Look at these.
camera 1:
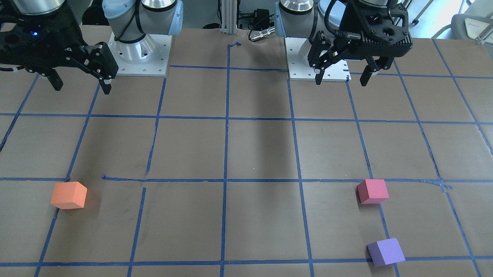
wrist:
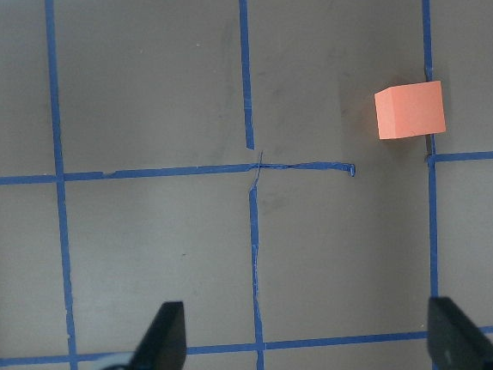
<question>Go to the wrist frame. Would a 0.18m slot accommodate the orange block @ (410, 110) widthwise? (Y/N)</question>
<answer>Y</answer>
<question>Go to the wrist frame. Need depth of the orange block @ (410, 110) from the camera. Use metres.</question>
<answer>approx. 0.46m</answer>
